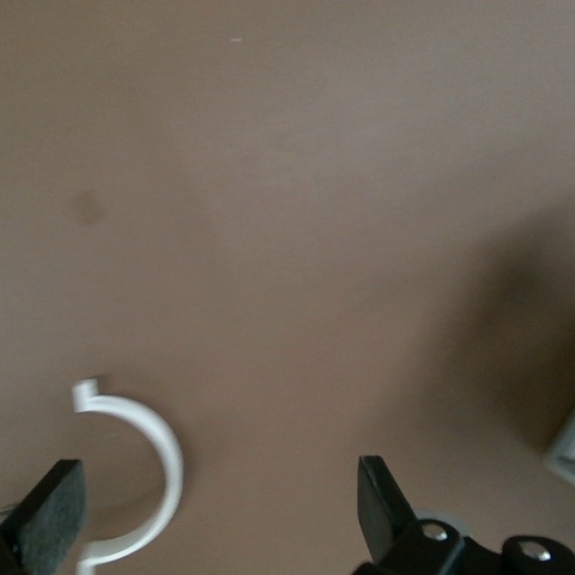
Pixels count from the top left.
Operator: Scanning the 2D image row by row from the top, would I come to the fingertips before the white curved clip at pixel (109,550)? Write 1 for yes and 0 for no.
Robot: 1
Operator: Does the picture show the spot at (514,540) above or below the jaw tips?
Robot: below
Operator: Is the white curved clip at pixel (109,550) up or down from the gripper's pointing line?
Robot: down
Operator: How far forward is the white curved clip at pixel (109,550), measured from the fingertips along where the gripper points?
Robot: 27.5 centimetres
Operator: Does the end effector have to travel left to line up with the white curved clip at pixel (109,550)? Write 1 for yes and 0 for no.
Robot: 1
